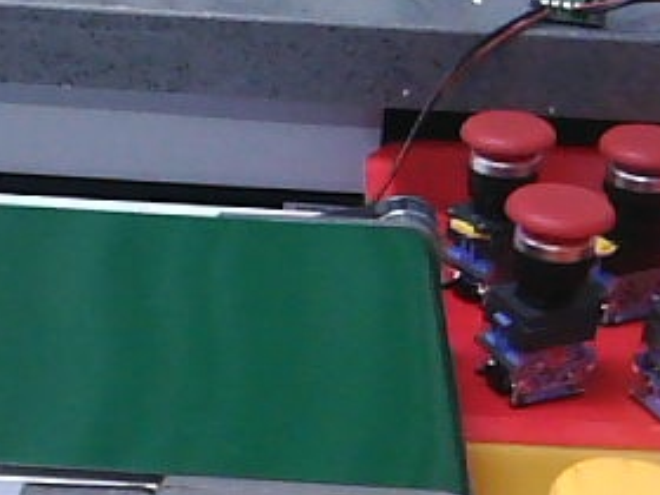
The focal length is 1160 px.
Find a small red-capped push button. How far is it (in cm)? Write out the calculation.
Pixel: (500, 133)
Edges: (463, 137), (555, 137)
Apparent span = 555 − 463 = 92 px
Actual span ≈ 3.6 cm
Depth = focal length × actual span / apparent span = 1160 × 3.6 / 92 = 45.4 cm
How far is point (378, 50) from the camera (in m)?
0.53
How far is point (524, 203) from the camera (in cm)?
40.9
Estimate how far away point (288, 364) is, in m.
0.33
